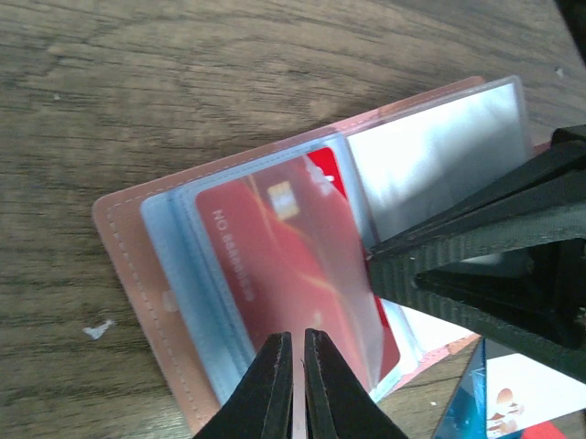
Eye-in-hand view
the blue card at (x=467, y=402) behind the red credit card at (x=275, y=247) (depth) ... 52 millimeters
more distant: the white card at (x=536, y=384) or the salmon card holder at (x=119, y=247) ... The white card
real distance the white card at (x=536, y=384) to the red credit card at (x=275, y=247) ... 163 millimeters
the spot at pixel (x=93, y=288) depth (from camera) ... 100 millimeters
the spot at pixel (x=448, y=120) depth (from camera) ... 130 millimeters
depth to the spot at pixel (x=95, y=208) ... 100 millimeters
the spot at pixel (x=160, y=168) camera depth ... 108 millimeters
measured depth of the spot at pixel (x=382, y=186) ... 132 millimeters
